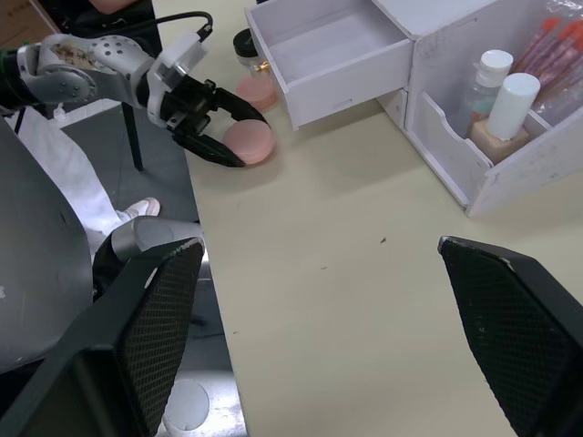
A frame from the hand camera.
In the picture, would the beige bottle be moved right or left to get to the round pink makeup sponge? left
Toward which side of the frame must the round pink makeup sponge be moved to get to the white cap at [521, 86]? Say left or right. right
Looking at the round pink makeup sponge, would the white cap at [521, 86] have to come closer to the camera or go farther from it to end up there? farther
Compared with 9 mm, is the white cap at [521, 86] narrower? no
